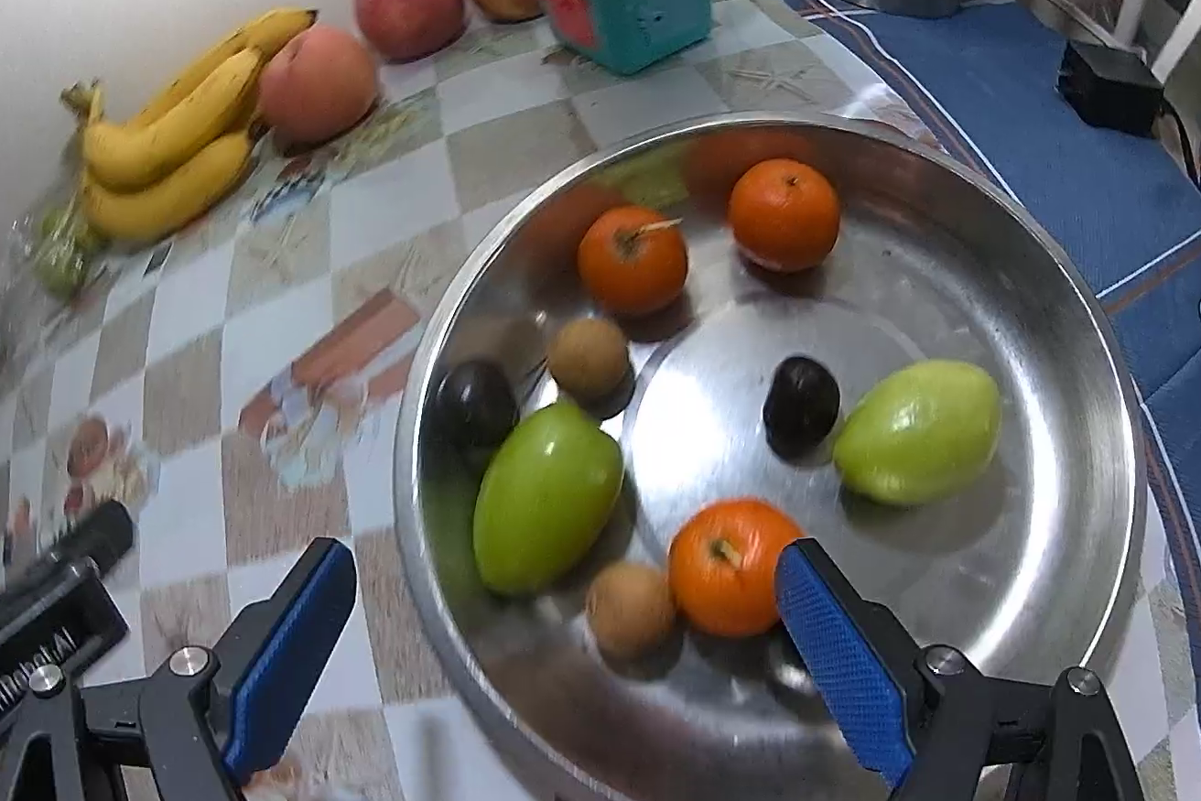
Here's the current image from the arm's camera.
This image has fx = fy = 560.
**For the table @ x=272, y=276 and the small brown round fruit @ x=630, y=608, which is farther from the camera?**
I'd go with the table.

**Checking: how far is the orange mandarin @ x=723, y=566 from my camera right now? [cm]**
12.7 cm or so.

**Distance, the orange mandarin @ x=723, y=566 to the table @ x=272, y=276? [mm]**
Looks like 244 mm.

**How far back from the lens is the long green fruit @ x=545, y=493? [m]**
Somewhere near 0.144 m.

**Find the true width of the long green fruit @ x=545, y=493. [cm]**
I'd put it at 3.7 cm.

